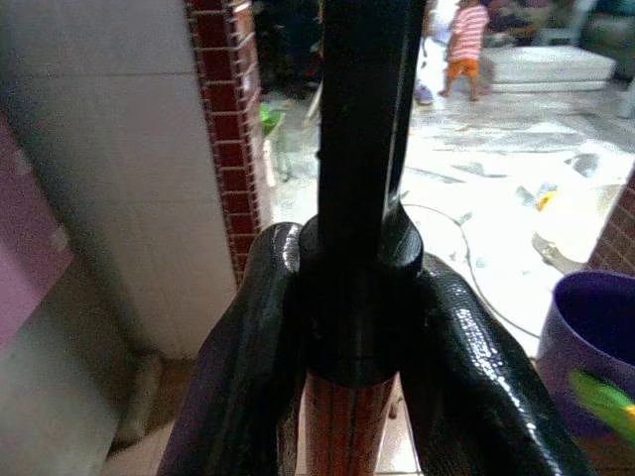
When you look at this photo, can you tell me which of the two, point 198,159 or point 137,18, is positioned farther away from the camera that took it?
Point 198,159, by depth.
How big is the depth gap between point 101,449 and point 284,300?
My estimate is 74.1 cm.
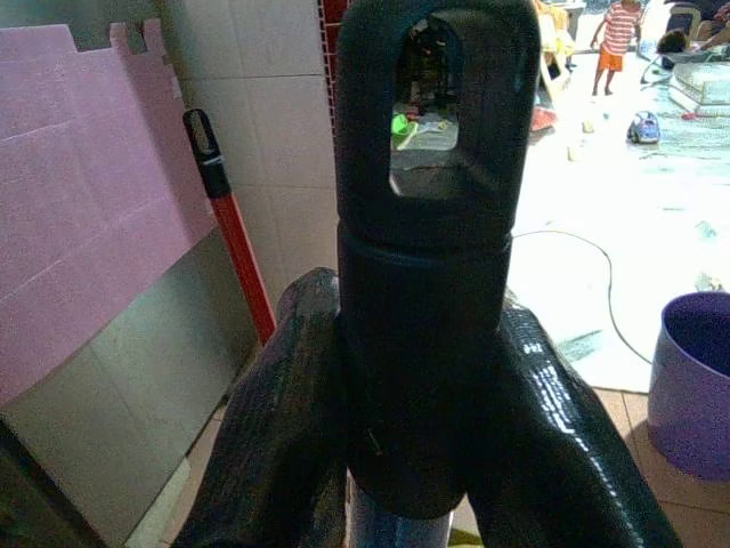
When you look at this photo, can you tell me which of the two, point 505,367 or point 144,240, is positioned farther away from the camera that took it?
Point 144,240, by depth.
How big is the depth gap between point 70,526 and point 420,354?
My estimate is 74.5 cm.
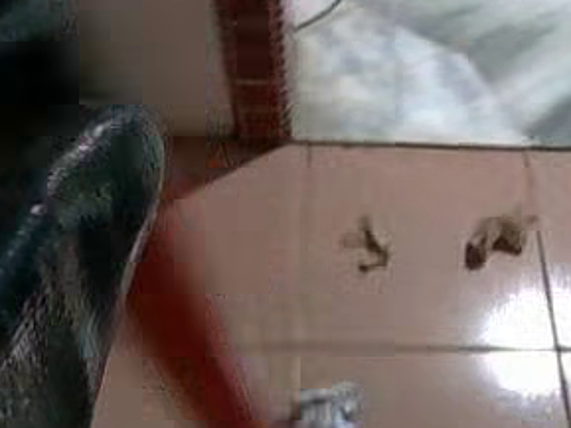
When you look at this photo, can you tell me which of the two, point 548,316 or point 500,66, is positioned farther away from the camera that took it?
Point 500,66, by depth.
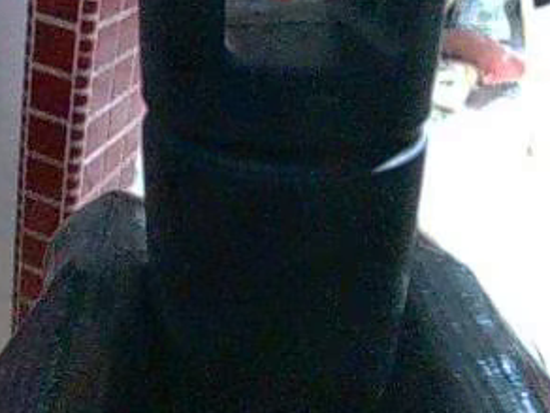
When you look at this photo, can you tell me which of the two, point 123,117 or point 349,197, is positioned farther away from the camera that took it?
Point 123,117, by depth.
